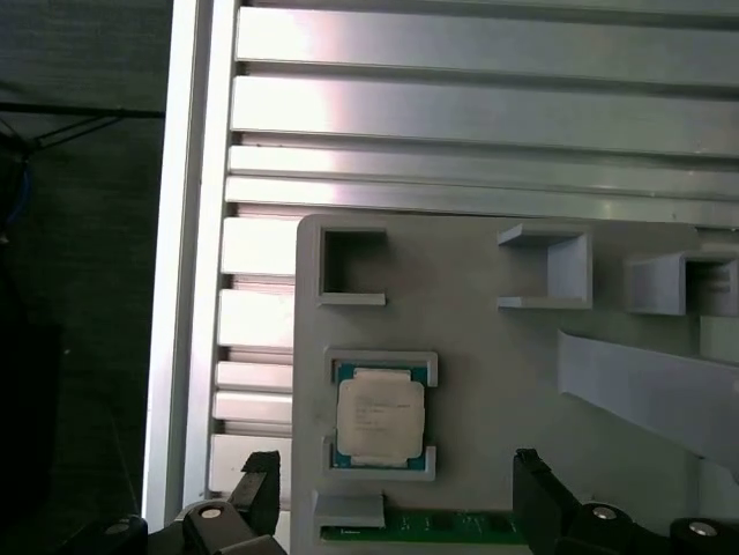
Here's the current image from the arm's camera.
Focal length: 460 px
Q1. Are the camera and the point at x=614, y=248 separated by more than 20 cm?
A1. yep

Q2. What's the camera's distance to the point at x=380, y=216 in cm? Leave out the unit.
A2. 24.8

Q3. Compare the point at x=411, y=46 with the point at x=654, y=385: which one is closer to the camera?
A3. point at x=654, y=385

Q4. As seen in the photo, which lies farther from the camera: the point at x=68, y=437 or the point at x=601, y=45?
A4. point at x=68, y=437

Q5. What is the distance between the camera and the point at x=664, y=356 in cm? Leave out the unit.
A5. 15.8

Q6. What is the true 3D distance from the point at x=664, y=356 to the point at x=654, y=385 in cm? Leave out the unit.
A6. 1.3

